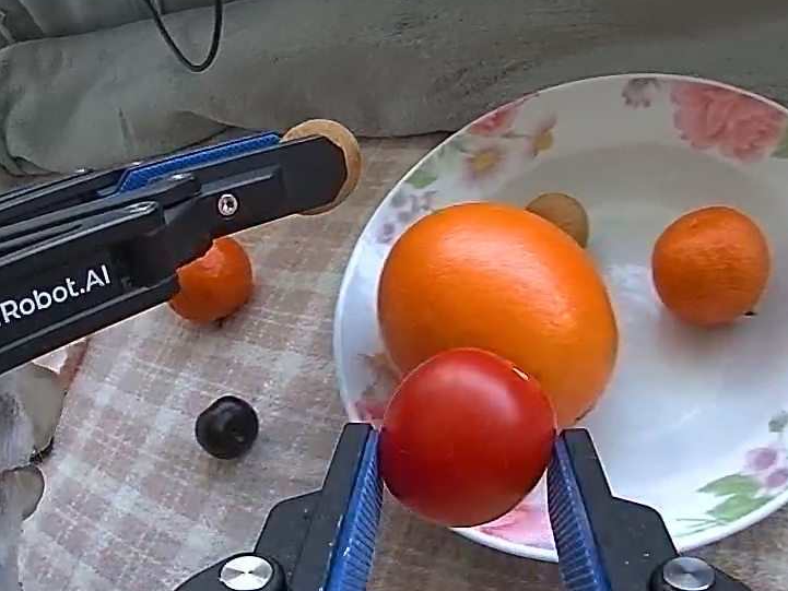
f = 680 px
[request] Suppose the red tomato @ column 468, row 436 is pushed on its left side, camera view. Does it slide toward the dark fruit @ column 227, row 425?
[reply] no
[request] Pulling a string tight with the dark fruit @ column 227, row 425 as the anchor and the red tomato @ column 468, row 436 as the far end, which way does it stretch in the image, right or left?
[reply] right
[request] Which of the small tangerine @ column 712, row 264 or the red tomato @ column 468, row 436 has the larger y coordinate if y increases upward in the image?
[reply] the small tangerine
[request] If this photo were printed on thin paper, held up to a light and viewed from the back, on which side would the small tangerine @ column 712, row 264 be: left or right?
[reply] left
